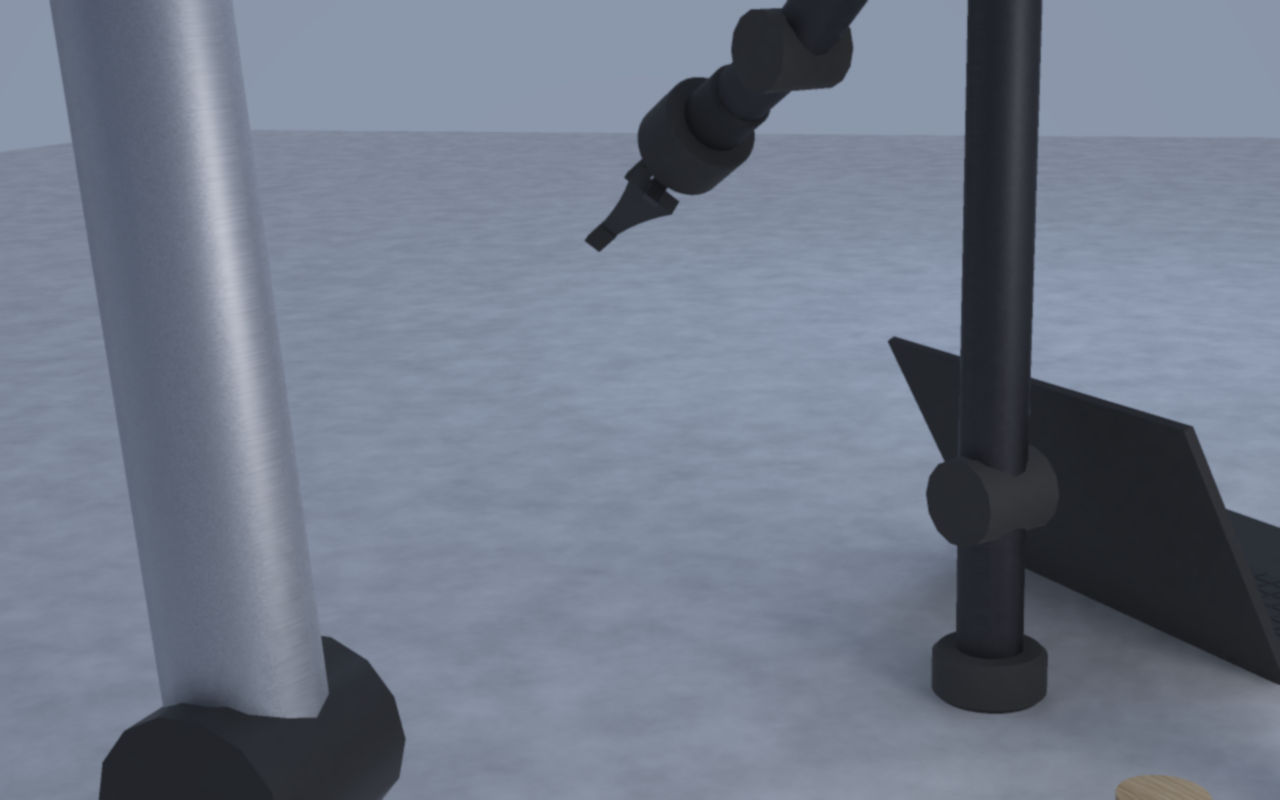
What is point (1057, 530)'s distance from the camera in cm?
138.3

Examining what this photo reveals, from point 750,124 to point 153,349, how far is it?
0.669m

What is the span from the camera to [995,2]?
1.091m

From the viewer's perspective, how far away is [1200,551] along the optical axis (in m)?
1.206

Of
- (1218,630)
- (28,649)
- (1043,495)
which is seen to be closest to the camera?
(1043,495)

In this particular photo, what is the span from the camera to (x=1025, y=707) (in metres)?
1.191

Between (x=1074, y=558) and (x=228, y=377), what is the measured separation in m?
0.826

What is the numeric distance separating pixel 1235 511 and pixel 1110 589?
0.315m

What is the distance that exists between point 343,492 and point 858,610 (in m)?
0.615

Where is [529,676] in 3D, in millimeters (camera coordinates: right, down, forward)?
(-82, 205, 1283)

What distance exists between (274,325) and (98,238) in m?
0.087

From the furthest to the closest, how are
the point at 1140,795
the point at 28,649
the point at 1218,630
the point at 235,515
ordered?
the point at 28,649 > the point at 1218,630 > the point at 1140,795 > the point at 235,515

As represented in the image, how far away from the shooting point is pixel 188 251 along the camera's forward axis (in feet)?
2.477

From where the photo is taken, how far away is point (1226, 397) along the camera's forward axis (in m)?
2.042

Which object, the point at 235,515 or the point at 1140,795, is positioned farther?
the point at 1140,795

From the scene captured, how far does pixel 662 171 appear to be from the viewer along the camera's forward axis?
1383 millimetres

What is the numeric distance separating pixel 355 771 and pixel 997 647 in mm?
527

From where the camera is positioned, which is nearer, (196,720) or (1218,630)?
(196,720)

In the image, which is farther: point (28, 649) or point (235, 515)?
point (28, 649)

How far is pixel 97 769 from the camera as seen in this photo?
1151 mm

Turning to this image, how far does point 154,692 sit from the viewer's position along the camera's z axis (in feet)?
4.186

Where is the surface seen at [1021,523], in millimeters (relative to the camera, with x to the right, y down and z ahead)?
(259, 84, 1174)

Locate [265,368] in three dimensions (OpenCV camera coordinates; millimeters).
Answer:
(-170, -14, 786)
